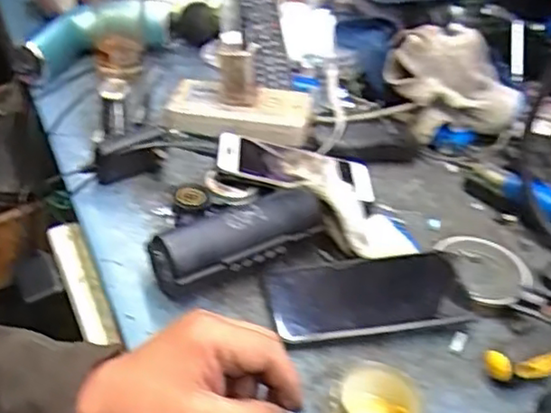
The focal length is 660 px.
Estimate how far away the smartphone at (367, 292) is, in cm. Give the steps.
Edge pixels: (268, 308), (462, 285)
True size across the view ~ 16.0 cm
Size in pixels = sqrt((462 - 268)**2 + (308 - 285)**2) = 195 px
Depth = focal length * true size / size in pixels = 660 * 16.0 / 195 = 54.2 cm
